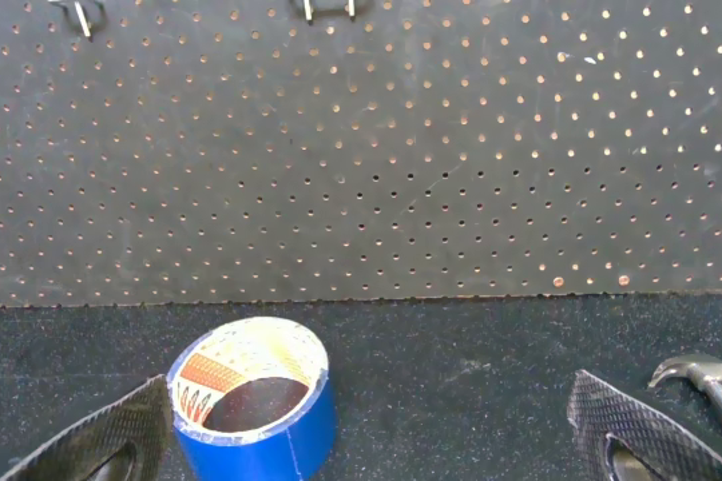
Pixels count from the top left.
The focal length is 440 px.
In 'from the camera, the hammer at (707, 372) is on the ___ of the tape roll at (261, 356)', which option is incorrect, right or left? Left.
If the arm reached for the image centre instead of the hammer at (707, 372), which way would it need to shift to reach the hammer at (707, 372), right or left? Right.
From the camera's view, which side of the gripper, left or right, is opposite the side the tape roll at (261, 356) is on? Right.
